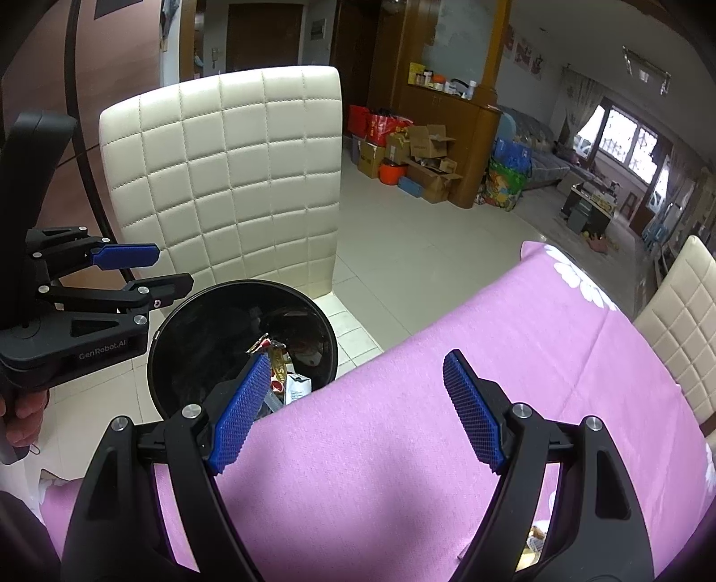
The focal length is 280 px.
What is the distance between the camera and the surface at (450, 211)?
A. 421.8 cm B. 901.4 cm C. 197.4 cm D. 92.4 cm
C
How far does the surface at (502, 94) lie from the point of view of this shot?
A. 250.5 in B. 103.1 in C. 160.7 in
B
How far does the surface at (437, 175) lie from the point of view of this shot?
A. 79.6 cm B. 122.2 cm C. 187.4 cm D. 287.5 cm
C
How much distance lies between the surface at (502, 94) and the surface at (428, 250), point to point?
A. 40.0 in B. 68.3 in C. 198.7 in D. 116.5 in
D
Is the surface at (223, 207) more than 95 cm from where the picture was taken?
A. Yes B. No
B
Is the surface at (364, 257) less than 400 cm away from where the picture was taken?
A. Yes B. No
A
